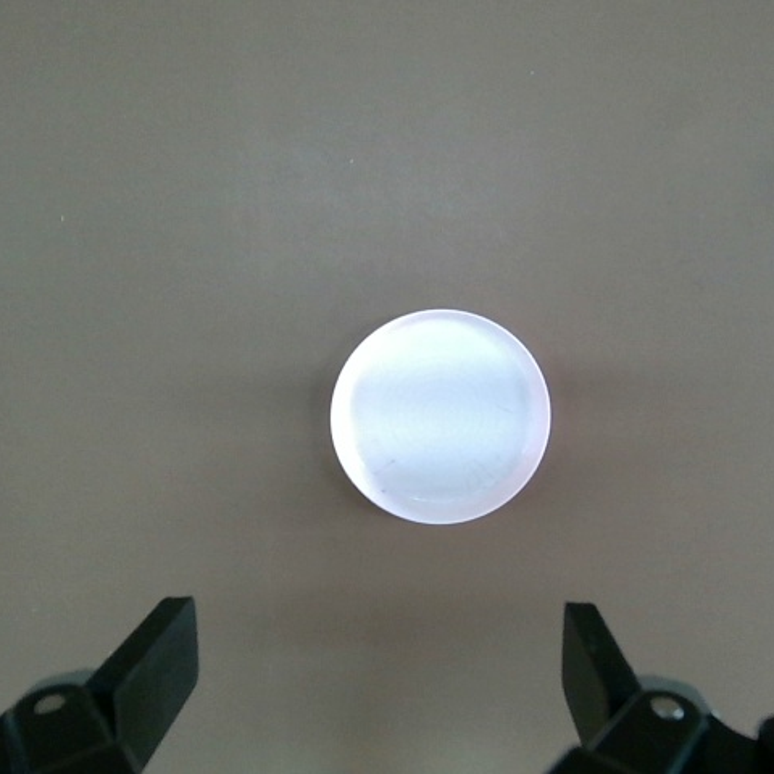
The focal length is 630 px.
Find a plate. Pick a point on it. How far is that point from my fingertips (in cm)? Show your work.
Where the fingertips would meet: pixel (385, 616), depth ≈ 16.4 cm
Plate: pixel (442, 407), depth ≈ 53.5 cm
Forward = object depth - fingertip depth = 53.5 - 16.4 = 37.1 cm
Right of the fingertips ≈ 2.5 cm
Down from the fingertips ≈ -4.5 cm
Straight-line distance = sqrt(forward^2 + right^2 + down^2) = sqrt(37.1^2 + 2.5^2 + (-4.5)^2) = 37.5 cm
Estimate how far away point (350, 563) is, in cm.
56.2
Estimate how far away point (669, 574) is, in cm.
57.0
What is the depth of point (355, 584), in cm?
56.6
